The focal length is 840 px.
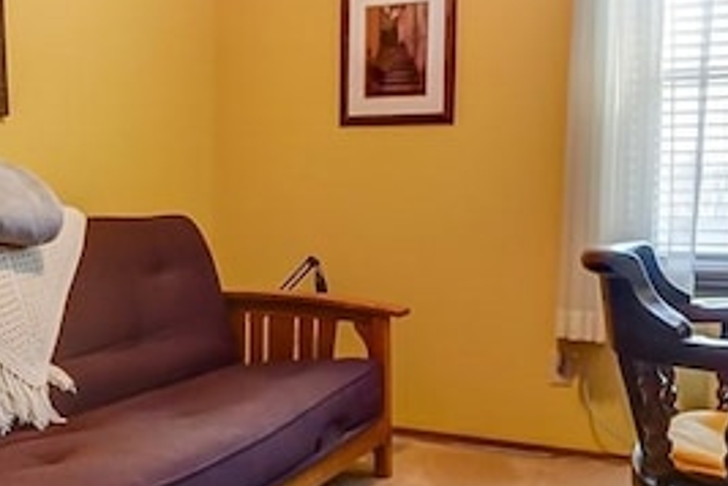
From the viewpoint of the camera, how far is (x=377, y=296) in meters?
3.32

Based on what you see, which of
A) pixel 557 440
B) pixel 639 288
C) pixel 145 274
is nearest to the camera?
pixel 639 288

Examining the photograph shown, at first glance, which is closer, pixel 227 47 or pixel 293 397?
pixel 293 397

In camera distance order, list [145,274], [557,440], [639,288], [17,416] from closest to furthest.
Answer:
[639,288], [17,416], [145,274], [557,440]

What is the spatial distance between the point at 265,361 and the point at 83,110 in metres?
1.05

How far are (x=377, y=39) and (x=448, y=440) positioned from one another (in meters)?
1.54

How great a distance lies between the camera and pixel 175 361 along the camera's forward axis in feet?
8.18

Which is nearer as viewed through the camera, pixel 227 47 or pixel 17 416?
pixel 17 416

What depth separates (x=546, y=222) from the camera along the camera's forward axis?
9.94ft

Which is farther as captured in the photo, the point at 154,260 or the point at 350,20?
the point at 350,20

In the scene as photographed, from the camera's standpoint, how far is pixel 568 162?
2886mm

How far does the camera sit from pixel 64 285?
2.21 m

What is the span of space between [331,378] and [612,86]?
1.32m

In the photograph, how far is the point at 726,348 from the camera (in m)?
1.34

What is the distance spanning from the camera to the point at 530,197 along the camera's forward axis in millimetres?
3043

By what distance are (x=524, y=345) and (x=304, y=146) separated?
1.15 metres

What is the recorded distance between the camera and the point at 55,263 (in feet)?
7.19

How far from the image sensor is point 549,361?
10.0 feet

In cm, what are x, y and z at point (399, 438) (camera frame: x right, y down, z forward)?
(13, 74, 327)

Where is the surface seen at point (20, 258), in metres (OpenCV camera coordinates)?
(-0.86, 0.04, 2.08)

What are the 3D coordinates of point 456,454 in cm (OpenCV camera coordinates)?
(32, 75, 307)

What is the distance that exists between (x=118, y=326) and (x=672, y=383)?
1.52 m

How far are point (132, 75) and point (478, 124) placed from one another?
1283 millimetres
